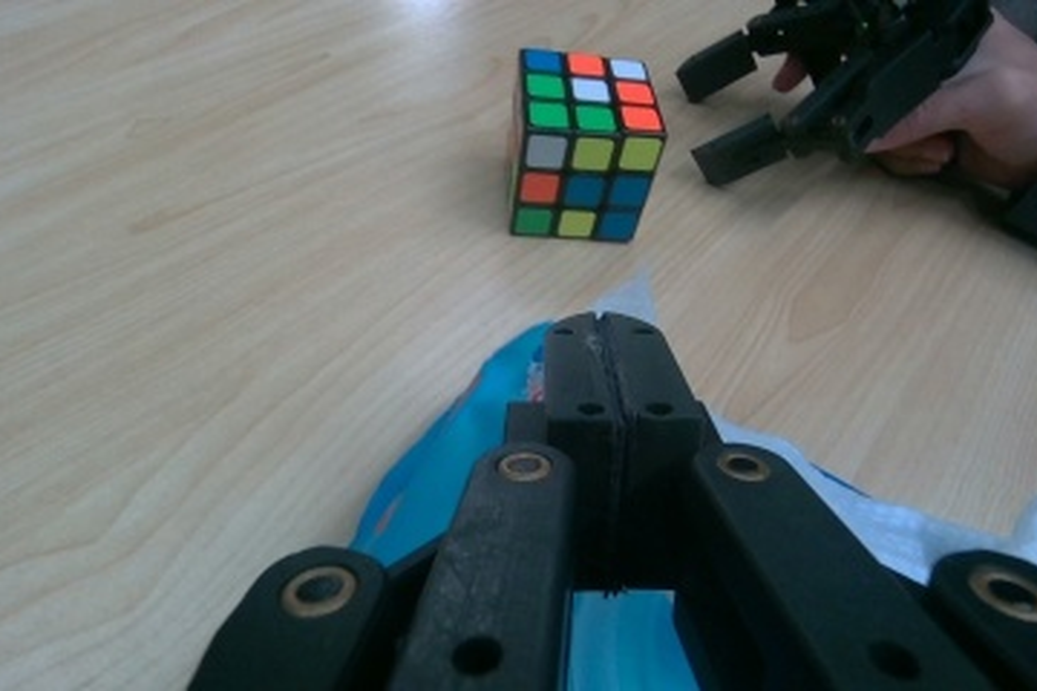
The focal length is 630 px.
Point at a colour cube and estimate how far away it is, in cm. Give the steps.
Pixel: (586, 139)
Edges: (581, 236), (593, 55)
Size in the image = √((593 − 581)² + (236 − 55)²) = 181 px
True size ≈ 7.5 cm
Distance = focal length × true size / size in the image = 630 × 7.5 / 181 = 26.1 cm
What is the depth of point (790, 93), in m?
0.38
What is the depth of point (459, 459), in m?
0.13
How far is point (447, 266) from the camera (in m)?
0.26
